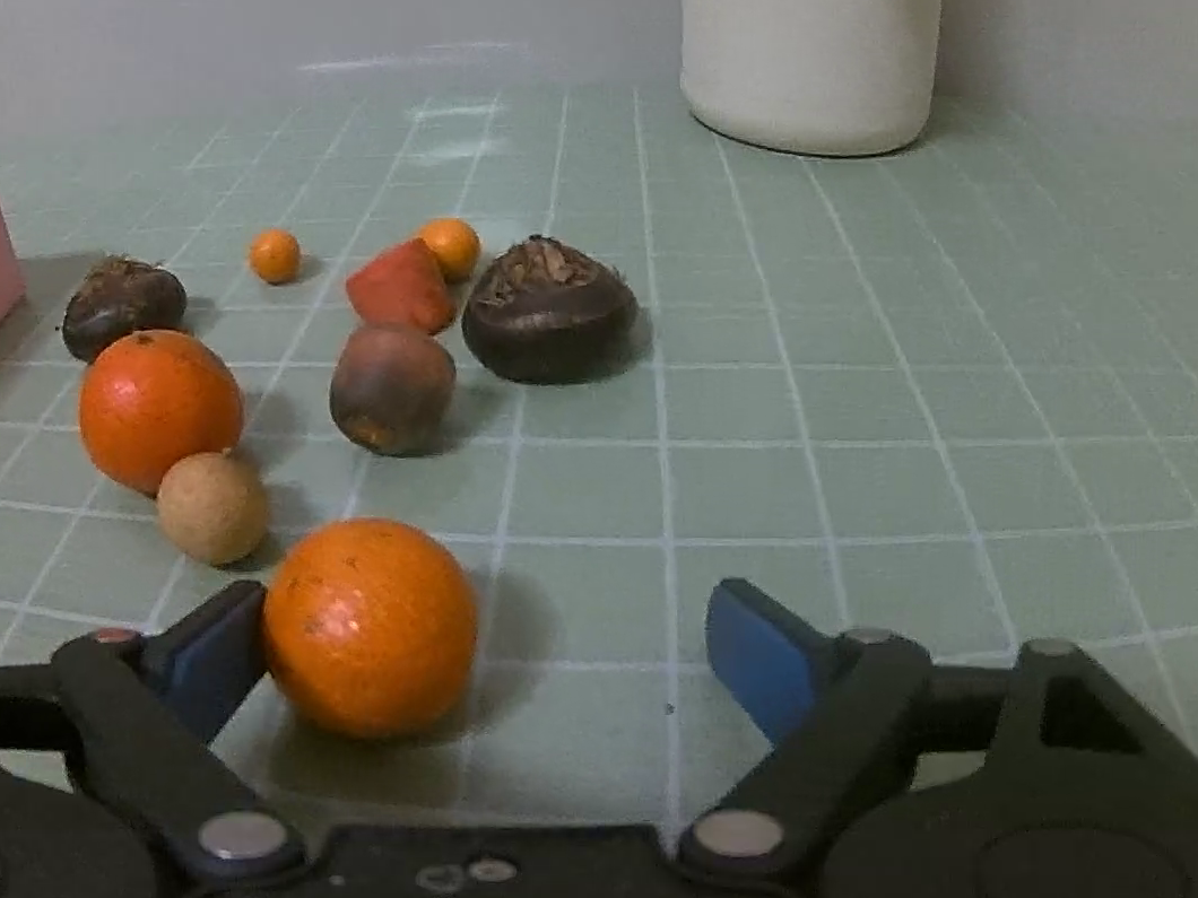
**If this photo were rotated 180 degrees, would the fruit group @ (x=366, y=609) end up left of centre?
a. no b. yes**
a. no

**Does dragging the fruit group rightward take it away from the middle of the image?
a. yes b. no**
b. no

